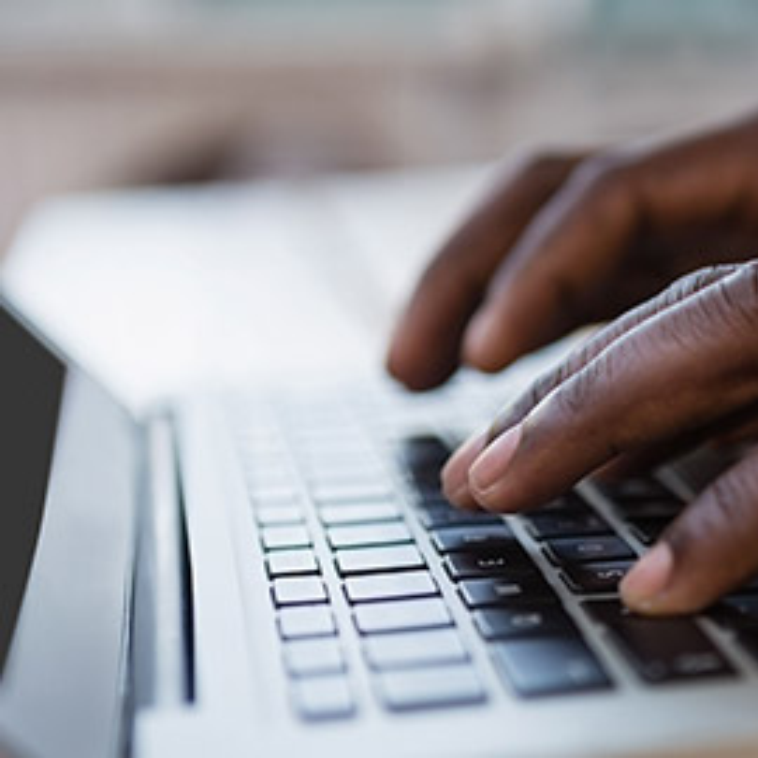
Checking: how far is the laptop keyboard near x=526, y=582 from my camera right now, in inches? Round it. ~14 inches
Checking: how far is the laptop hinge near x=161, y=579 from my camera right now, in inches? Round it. ~14 inches
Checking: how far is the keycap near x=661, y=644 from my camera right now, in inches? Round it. ~13 inches
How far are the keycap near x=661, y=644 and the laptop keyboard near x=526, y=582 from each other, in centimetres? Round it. ~4 centimetres
